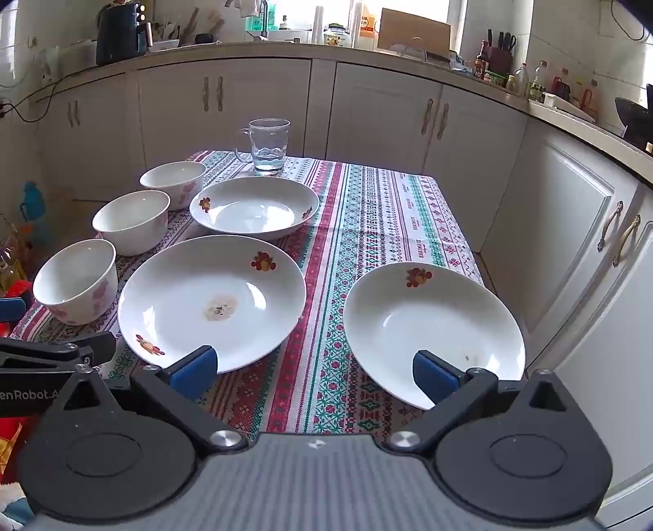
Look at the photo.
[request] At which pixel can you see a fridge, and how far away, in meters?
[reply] fridge not found
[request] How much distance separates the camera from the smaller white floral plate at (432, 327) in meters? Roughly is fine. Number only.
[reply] 0.29
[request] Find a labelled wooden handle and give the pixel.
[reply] not in view
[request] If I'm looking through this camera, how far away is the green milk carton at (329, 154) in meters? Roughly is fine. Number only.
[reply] not in this picture
